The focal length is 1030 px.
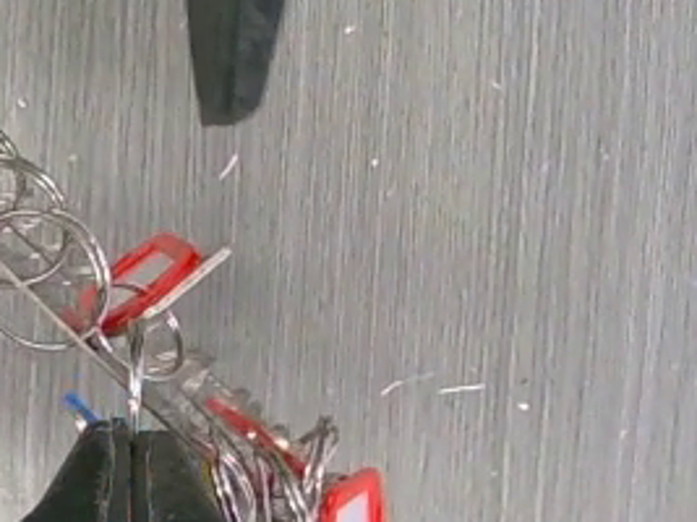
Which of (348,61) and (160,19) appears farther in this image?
(348,61)

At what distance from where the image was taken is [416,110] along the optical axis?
364 millimetres

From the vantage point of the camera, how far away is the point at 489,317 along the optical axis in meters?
0.38

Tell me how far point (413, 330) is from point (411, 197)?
1.81 inches

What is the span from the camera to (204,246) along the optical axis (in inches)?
13.35

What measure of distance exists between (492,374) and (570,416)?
0.116 feet

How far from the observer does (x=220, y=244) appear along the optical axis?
341mm

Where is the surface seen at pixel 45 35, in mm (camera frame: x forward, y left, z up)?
(318, 95, 72)

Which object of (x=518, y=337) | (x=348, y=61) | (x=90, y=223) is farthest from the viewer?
(x=518, y=337)

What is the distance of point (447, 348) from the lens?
0.37 metres

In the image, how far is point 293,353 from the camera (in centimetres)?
35.1

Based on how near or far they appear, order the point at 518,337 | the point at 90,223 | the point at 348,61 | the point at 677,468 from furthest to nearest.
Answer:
the point at 677,468 → the point at 518,337 → the point at 348,61 → the point at 90,223

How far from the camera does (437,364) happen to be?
370mm

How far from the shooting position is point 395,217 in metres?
0.36

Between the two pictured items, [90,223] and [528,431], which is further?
[528,431]

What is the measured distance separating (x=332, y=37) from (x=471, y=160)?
0.07m

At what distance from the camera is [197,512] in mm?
104

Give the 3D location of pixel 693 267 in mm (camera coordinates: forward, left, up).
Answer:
(405, -123, -3)

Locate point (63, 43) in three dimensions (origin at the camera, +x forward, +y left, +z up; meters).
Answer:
(0.320, 0.090, 0.070)

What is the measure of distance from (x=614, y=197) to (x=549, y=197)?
0.03 meters

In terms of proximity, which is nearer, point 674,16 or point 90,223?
point 90,223

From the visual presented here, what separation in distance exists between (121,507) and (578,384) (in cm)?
30.4

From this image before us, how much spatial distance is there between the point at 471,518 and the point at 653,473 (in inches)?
2.91
